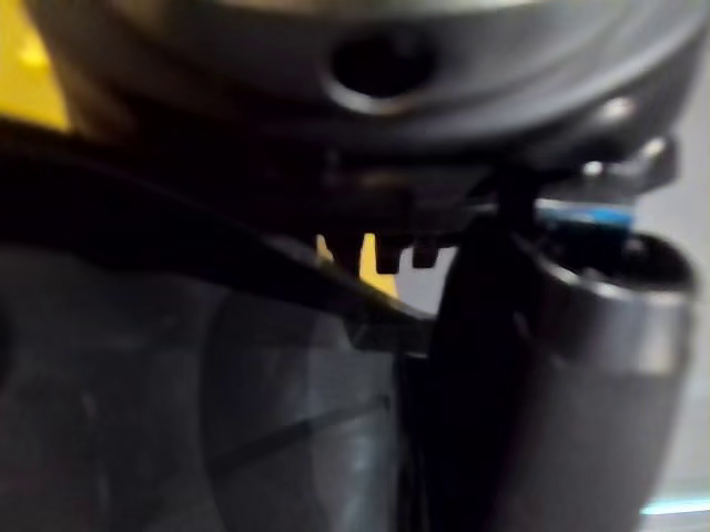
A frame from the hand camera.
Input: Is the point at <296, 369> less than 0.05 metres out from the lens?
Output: No
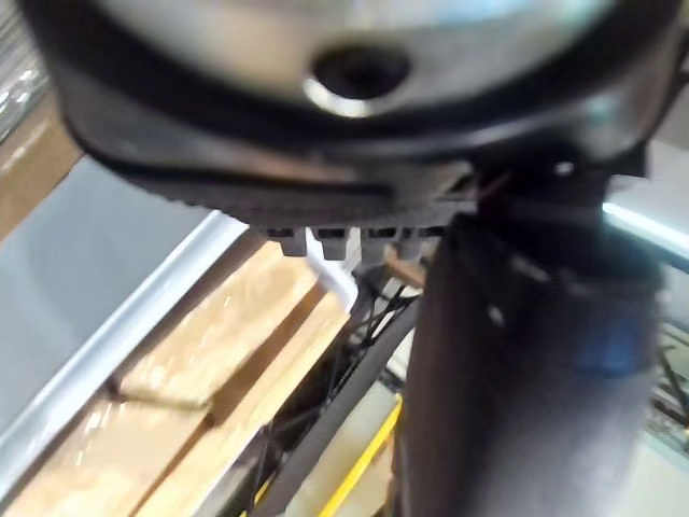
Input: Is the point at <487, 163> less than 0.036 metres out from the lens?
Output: No
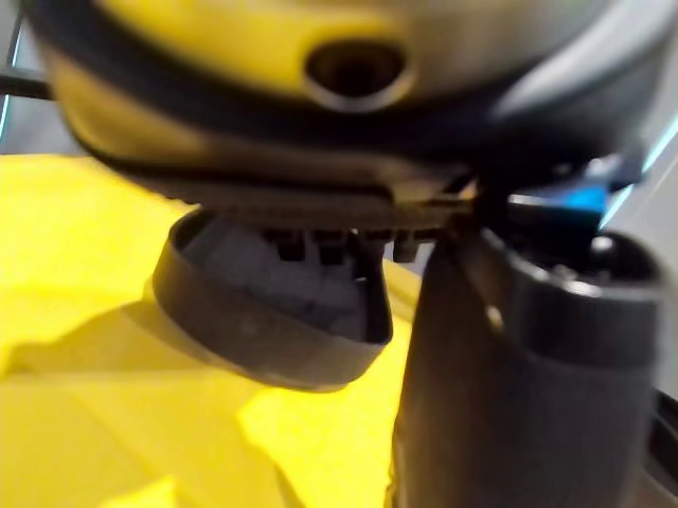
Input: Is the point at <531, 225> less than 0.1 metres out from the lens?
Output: Yes
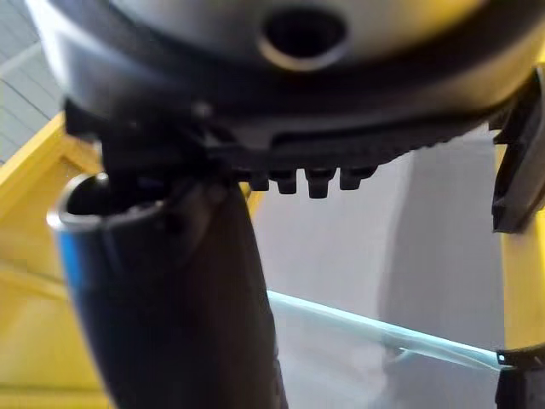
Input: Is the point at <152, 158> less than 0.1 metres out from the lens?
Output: Yes
